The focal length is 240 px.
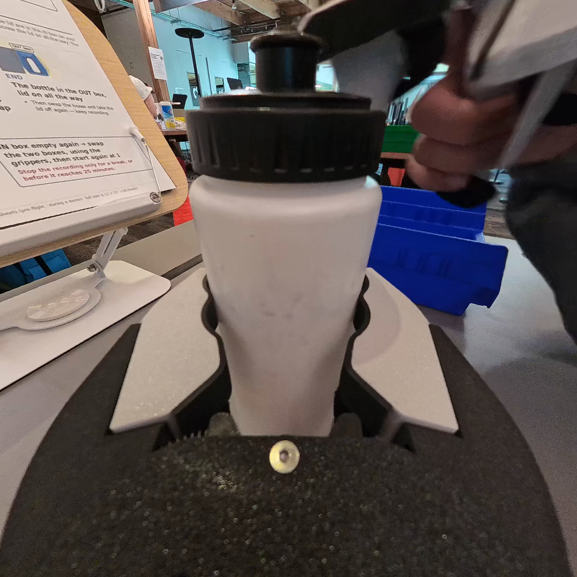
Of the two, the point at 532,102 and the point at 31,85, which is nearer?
the point at 532,102

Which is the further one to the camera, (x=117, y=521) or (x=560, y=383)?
(x=560, y=383)

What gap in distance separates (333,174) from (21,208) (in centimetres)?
26.5

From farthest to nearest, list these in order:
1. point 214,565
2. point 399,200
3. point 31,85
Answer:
point 399,200 → point 31,85 → point 214,565

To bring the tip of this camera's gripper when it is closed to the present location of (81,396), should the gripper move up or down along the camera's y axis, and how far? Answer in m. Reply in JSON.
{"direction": "down", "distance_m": 0.038}

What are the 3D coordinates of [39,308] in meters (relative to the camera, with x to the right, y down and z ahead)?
(-0.308, 0.025, 0.299)

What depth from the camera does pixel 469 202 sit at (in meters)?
0.161

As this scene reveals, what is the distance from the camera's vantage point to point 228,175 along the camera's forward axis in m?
0.065

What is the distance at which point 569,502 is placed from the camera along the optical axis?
0.156m

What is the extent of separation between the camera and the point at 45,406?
20.8 centimetres

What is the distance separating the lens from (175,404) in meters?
0.062

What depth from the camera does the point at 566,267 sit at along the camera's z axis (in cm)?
16.9

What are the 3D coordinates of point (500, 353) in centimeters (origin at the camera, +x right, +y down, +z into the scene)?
(22.4, 6.9, 25.6)

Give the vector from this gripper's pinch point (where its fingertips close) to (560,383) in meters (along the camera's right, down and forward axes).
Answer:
(0.255, 0.099, 0.083)

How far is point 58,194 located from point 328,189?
0.882 feet

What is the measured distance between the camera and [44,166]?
0.699 ft

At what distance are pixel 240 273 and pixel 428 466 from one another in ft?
0.216

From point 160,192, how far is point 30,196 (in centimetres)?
11.2

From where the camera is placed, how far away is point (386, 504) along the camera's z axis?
4.3 cm

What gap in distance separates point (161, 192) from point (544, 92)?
0.325 meters

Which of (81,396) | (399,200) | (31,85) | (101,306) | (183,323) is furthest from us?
(399,200)

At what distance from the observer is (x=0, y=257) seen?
0.594ft

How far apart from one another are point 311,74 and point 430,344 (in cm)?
8.9

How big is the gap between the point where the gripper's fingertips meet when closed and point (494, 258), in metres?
0.233

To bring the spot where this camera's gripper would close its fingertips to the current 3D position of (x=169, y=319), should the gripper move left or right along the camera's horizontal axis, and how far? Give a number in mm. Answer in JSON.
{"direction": "left", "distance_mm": 43}

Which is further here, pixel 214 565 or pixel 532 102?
pixel 532 102

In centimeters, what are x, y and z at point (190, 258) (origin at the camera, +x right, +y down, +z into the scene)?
(-17.4, -5.3, 43.0)
